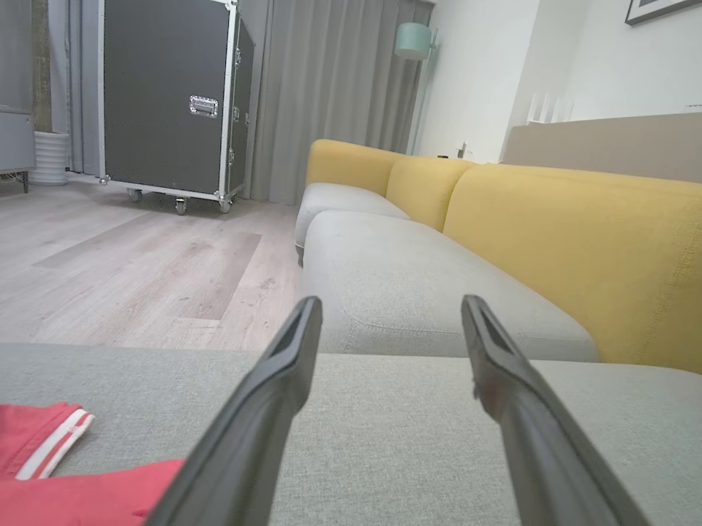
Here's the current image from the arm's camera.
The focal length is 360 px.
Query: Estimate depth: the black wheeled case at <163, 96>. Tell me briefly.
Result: About 7.3 feet from the camera.
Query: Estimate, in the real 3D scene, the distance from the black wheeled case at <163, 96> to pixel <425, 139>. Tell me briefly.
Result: 6.3 feet
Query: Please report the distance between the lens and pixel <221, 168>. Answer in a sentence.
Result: Pixel <221, 168> sits about 7.9 feet away.
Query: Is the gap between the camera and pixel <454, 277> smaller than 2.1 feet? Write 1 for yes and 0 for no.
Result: 0
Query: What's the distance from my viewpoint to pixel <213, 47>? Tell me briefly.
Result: Around 7.2 feet.
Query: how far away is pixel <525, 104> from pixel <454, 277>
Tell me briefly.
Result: About 4.6 feet.
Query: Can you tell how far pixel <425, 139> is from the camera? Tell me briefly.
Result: Somewhere near 10.0 feet.
